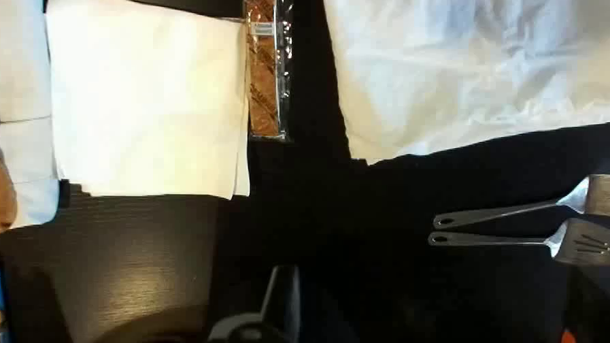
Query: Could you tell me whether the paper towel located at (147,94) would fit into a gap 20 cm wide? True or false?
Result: True
